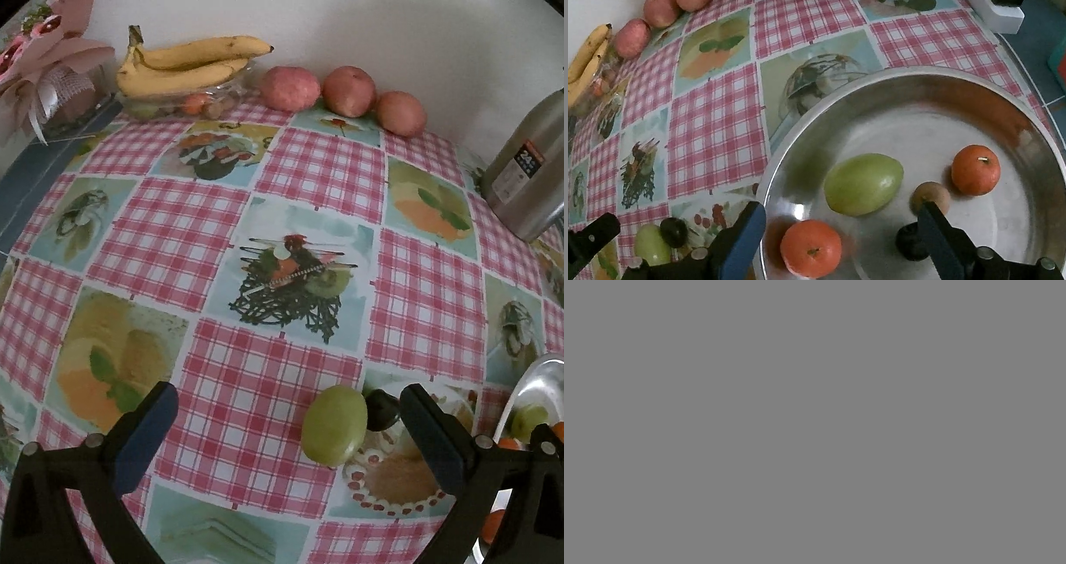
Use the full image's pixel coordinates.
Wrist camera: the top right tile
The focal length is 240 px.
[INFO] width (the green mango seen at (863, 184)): 4 centimetres
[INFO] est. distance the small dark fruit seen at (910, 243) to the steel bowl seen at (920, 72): 12 centimetres
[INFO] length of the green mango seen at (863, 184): 5 centimetres
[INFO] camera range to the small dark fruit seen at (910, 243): 14 centimetres
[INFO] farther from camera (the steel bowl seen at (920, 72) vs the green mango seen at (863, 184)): the steel bowl
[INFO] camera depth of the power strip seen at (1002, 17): 19 centimetres
